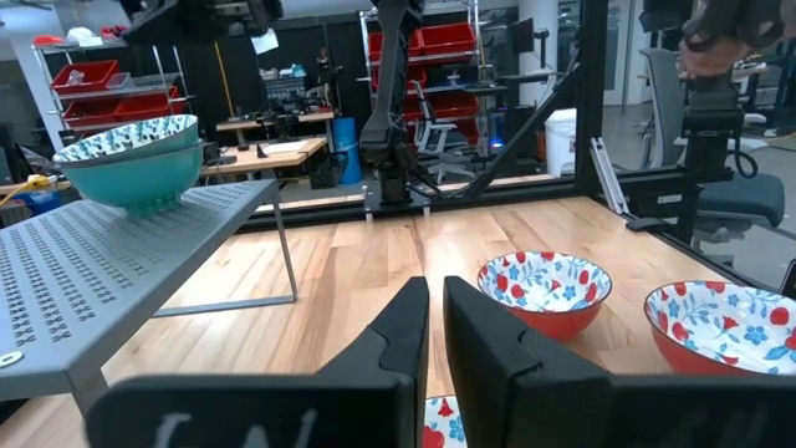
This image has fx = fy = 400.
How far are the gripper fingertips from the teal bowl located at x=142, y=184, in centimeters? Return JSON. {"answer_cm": 33.1}
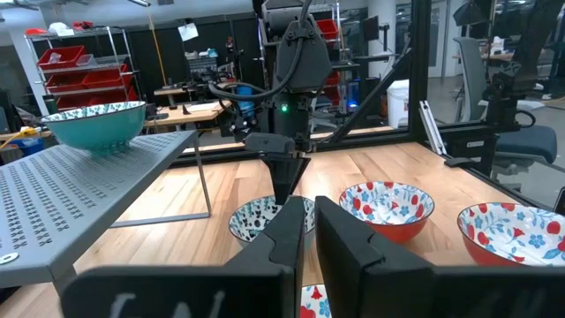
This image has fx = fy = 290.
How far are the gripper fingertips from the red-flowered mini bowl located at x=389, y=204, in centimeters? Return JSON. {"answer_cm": 35.2}
